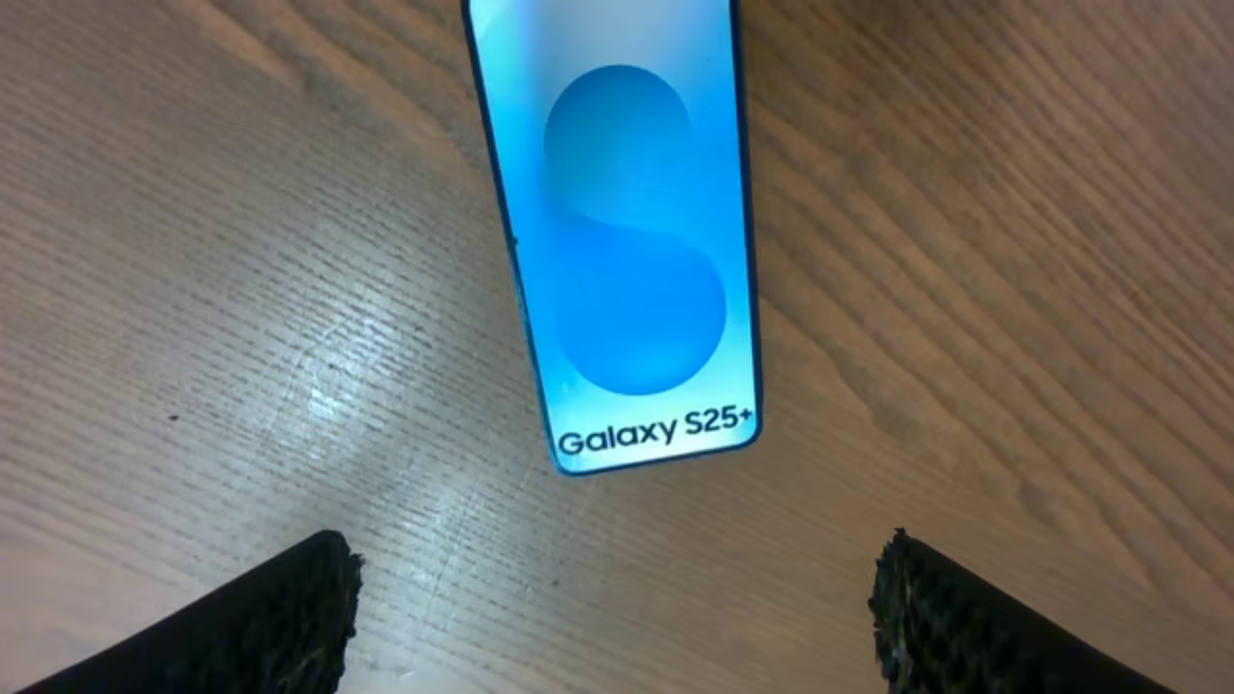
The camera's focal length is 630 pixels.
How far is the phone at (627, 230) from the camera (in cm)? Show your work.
Real size ≈ 7.4 cm
Opposite edges: (508, 238), (751, 223)
Size in pixels = sqrt((751 - 508)^2 + (238 - 223)^2) = 243 px
Depth = focal length * real size / size in pixels = 630 * 7.4 / 243 = 19.2 cm
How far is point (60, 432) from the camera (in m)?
0.20
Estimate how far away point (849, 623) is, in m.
0.27
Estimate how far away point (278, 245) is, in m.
0.19
